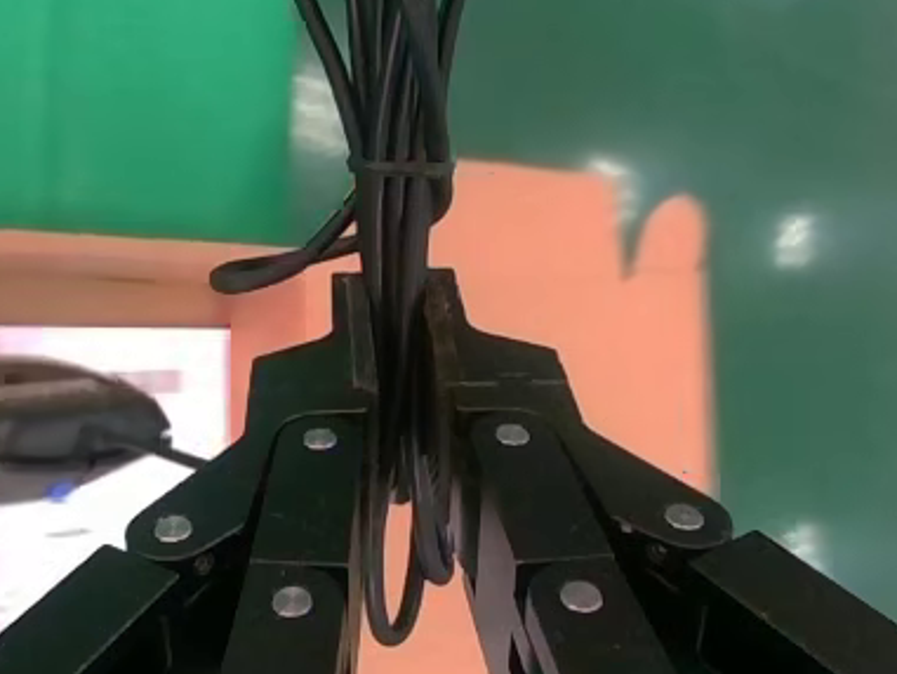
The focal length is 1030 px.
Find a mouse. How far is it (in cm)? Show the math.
Position in the image: (22, 423)
Edges: (44, 359), (44, 498)
Apparent size = 498 - 359 = 139 px
Actual size: about 4.8 cm
Depth = focal length * actual size / apparent size = 1030 * 4.8 / 139 = 35.6 cm
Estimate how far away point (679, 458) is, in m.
0.457
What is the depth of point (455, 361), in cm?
13.3
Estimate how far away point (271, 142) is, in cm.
43.0
